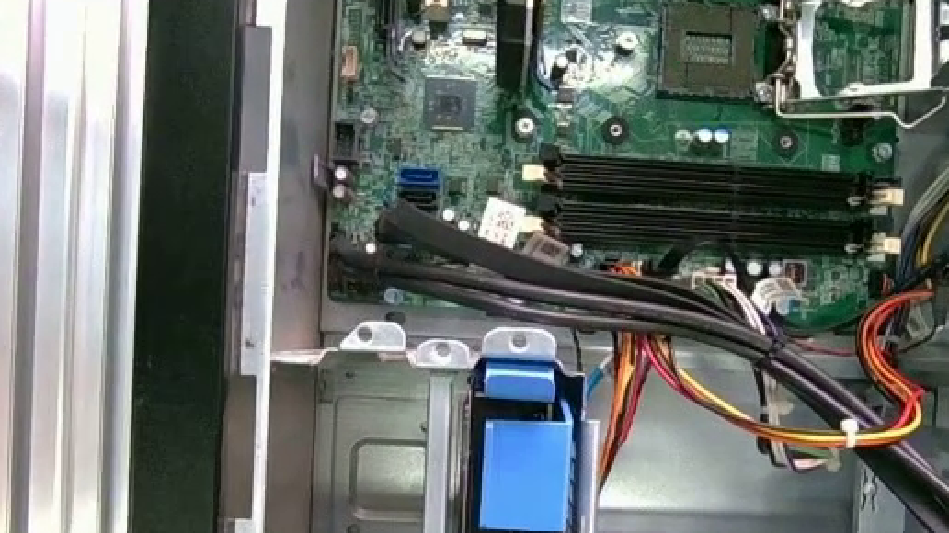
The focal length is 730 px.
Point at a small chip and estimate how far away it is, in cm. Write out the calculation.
Location: (451, 98)
Edge pixels: (448, 131), (451, 78)
Span in the image = √((451 − 448)² + (131 − 78)²) = 53 px
Physical span ≈ 2.3 cm
Distance = focal length × physical span / span in the image = 730 × 2.3 / 53 = 31.7 cm
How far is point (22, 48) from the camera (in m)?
0.316
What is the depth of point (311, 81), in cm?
27.5
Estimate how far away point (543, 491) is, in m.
0.172
